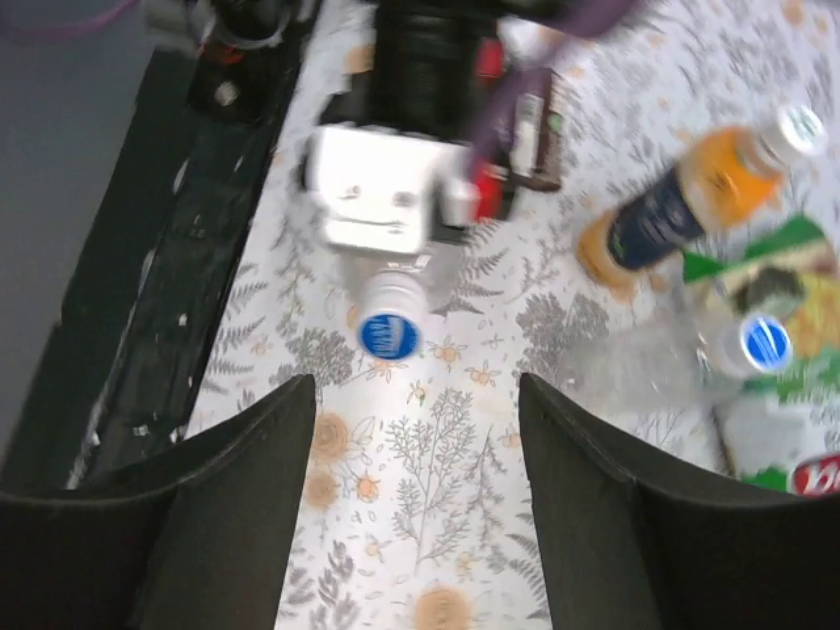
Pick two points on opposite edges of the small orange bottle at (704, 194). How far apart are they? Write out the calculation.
True size ≈ 21.1 cm
Edges: (594, 278), (811, 113)
Size in the image = √((811 − 594)² + (278 − 113)²) = 273 px
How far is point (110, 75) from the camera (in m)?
0.463
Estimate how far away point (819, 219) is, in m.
0.546
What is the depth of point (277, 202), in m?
0.460
